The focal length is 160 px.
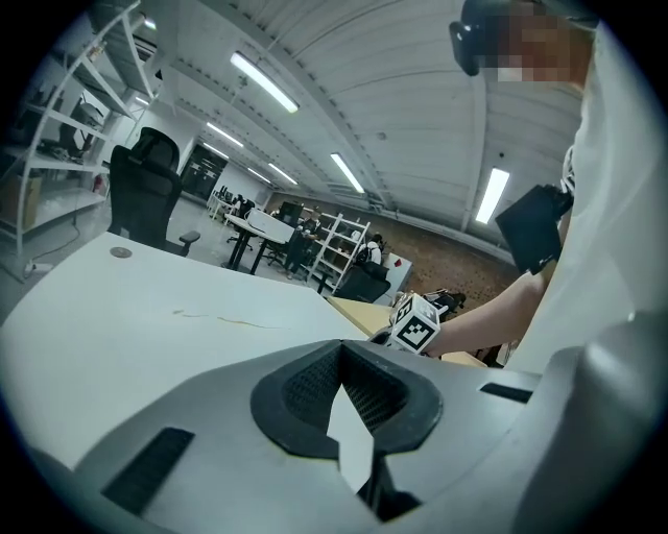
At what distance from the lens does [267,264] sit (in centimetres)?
333.3

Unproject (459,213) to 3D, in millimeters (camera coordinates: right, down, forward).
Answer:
(2528, -1069, 2694)

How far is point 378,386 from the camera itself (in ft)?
0.233

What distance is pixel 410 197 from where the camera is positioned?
324.5cm

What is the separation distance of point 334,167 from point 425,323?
4271 millimetres

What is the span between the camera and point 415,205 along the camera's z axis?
3.435 metres

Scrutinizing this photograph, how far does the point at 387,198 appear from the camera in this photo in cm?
367.0

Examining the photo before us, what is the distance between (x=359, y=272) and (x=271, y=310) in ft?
4.977

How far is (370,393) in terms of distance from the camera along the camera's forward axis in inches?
2.98

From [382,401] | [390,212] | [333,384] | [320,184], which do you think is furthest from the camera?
[320,184]

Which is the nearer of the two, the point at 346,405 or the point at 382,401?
the point at 382,401

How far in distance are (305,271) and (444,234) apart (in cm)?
364.7

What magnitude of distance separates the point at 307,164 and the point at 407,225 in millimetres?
3119

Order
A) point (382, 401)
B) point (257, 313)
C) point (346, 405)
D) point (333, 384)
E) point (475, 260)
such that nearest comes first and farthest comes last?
point (382, 401) < point (333, 384) < point (346, 405) < point (257, 313) < point (475, 260)

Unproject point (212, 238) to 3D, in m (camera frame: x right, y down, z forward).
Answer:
(-2.768, -0.590, 2.937)

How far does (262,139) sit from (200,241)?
10.618 ft

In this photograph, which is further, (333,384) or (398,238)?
(398,238)

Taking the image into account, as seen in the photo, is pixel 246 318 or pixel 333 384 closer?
pixel 333 384

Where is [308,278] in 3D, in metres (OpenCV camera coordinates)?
(-0.733, 0.360, 3.944)

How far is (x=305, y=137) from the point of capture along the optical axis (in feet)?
9.316

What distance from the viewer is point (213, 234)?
3.209m

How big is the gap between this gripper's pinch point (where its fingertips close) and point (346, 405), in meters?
0.212

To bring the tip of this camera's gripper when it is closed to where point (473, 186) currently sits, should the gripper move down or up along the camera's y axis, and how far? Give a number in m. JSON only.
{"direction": "up", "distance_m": 1.127}

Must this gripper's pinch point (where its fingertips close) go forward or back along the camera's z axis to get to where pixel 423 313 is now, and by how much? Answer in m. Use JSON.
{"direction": "forward", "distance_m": 0.143}

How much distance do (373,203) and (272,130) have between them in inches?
121.73

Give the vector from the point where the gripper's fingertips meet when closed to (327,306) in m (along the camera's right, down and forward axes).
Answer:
(-0.050, 0.119, 0.531)

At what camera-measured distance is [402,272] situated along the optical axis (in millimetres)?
3064
